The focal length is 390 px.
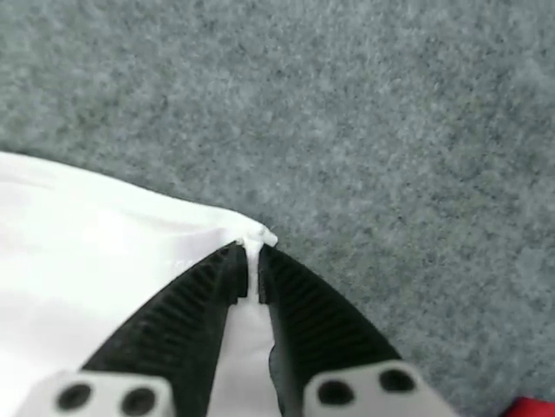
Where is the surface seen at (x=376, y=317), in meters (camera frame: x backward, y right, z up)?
(-0.137, 0.036, -0.040)

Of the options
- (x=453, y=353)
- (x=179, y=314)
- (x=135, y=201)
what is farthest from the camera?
(x=453, y=353)

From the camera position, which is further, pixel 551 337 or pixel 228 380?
pixel 551 337

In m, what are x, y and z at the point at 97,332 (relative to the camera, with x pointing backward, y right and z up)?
(-0.120, -0.053, -0.039)

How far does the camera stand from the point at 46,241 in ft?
0.375

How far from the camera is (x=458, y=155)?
0.434 feet

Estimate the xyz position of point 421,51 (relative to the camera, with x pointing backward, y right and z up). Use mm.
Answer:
(-125, 47, 48)

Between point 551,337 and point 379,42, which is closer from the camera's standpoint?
point 379,42

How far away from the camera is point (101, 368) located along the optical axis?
0.264 feet

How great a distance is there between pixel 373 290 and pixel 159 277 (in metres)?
0.071

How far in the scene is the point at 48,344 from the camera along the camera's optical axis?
0.118m

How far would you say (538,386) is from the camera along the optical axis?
151 millimetres

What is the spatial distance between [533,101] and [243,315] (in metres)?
0.120

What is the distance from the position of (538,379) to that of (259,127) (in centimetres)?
14.3

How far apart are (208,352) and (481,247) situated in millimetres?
102

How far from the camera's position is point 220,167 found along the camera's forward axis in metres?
0.121

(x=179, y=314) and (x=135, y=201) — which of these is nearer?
(x=179, y=314)

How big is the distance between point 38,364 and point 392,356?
103 mm

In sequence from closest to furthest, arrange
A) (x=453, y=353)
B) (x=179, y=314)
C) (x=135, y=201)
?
(x=179, y=314) → (x=135, y=201) → (x=453, y=353)

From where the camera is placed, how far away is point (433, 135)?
130mm

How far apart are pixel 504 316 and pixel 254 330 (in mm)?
92

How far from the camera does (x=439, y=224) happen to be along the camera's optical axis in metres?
0.135

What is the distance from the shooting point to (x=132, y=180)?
0.118 m
